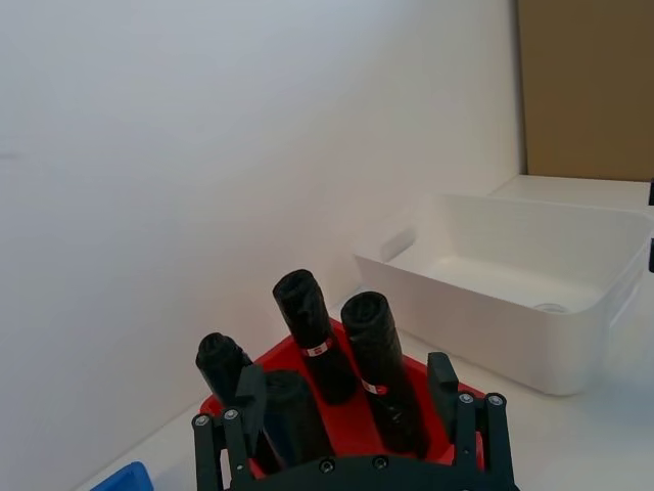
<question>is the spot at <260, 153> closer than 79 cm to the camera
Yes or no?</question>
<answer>yes</answer>
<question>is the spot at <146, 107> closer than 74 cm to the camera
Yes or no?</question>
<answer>yes</answer>
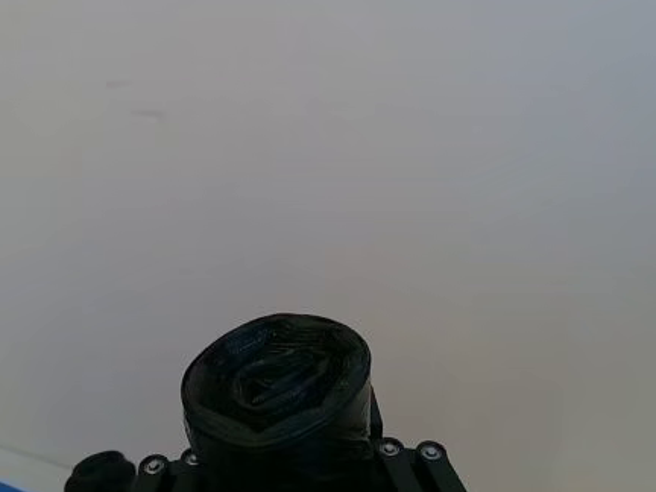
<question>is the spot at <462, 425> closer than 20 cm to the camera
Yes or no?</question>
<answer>no</answer>
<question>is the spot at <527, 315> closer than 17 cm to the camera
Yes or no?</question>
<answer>no</answer>
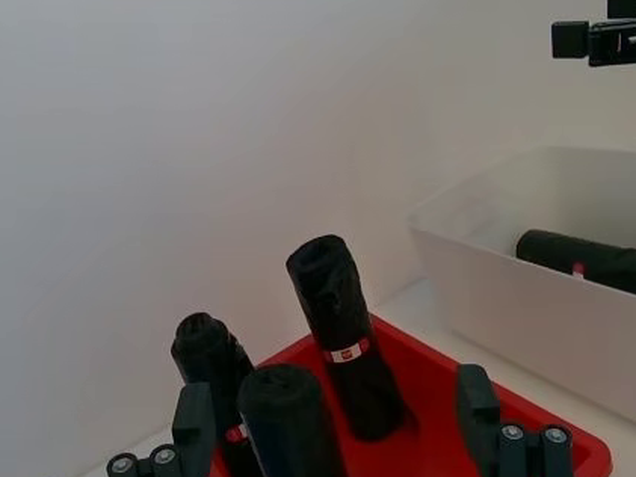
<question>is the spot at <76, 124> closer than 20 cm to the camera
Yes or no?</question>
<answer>no</answer>
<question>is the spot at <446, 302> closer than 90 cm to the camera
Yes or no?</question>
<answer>yes</answer>
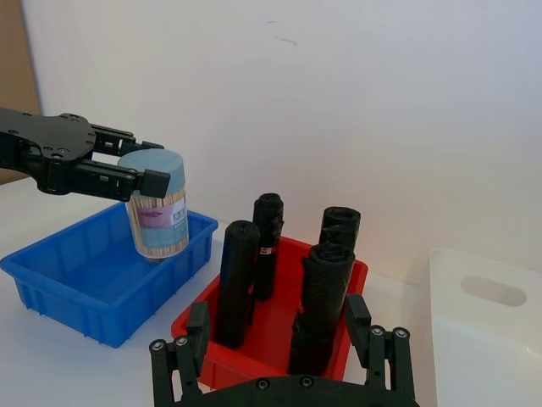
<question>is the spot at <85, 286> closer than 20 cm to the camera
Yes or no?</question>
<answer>no</answer>
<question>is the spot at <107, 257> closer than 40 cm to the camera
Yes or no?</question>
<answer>no</answer>
